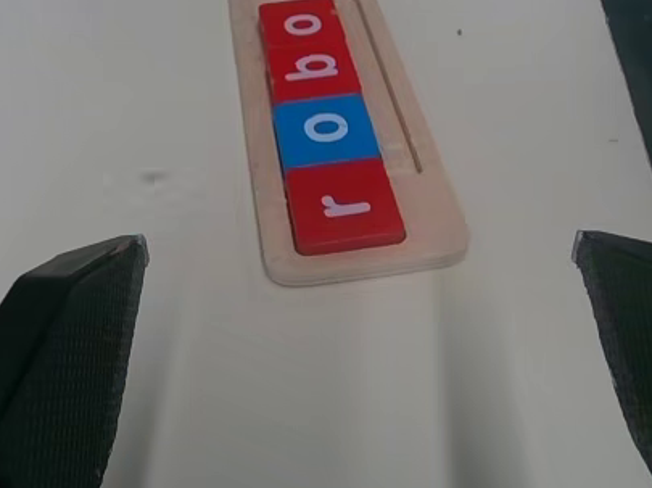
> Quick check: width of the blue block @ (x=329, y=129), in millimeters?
I'd say 32 mm.
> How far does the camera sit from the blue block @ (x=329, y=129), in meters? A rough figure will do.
0.21 m or so.
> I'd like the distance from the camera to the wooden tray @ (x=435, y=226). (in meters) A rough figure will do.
Maybe 0.19 m.
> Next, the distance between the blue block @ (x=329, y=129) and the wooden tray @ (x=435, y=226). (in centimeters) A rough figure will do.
The distance is about 5 cm.
